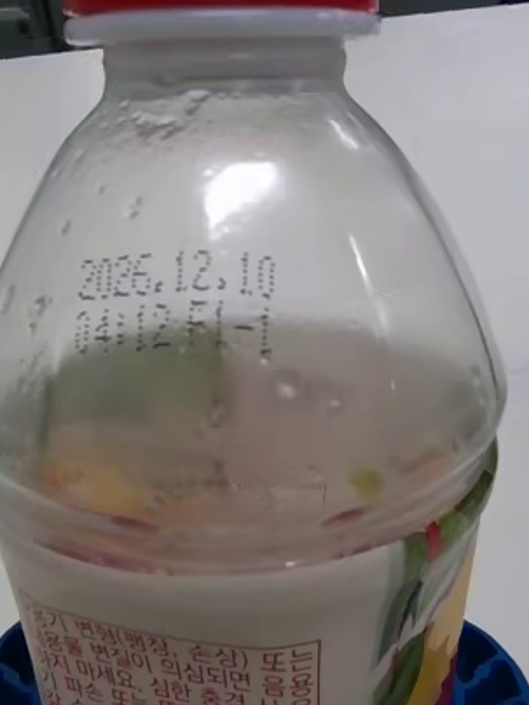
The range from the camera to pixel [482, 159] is 0.53 m.
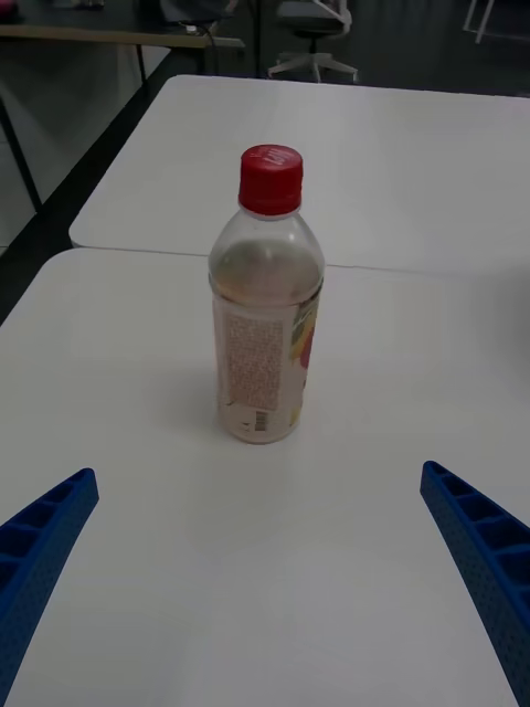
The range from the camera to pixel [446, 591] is 0.28 m.
